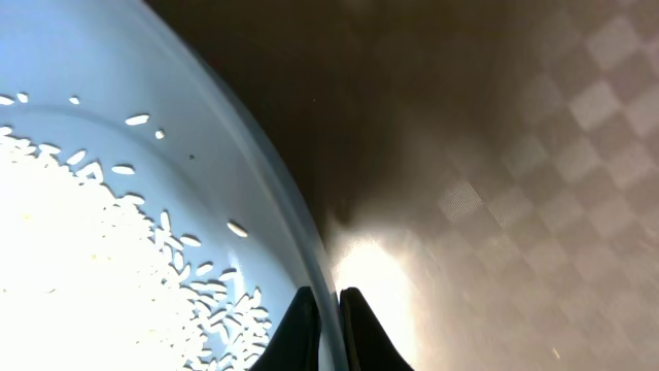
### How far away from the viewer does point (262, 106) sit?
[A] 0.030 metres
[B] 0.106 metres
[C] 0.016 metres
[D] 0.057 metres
[B] 0.106 metres

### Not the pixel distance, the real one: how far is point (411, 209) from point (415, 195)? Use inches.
0.2 inches

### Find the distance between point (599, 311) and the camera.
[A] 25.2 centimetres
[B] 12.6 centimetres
[B] 12.6 centimetres

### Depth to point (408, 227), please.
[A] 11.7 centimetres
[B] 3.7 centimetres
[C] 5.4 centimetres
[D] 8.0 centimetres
[A] 11.7 centimetres

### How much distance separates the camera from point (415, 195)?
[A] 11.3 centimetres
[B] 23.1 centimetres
[A] 11.3 centimetres

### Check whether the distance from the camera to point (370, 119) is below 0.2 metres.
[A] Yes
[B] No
[A] Yes

